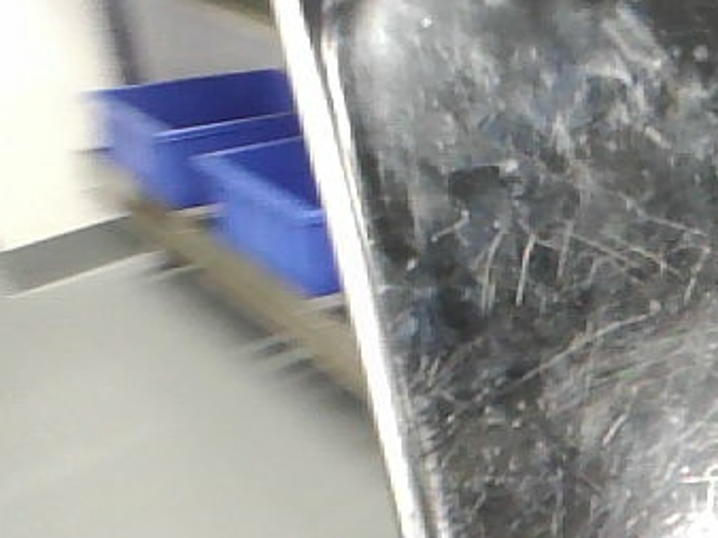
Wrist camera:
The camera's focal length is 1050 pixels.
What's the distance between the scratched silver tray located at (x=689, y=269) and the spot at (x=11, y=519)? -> 1605 millimetres.
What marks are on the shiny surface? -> It is covered in pale scratches and scuffs running in many directions.
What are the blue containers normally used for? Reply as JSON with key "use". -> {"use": "storing and carrying items"}
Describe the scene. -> A shiny, scuffed metallic surface with a bright edge fills the right side of the view. Behind it on the left, blue plastic bins sit on a low brownish support above a pale grey floor. The background is blurry, with a whitish wall or panel at the far left.
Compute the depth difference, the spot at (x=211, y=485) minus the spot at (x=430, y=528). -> 1505 millimetres.
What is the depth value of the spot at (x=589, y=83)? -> 189 millimetres.
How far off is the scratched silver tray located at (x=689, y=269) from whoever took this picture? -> 181 millimetres.
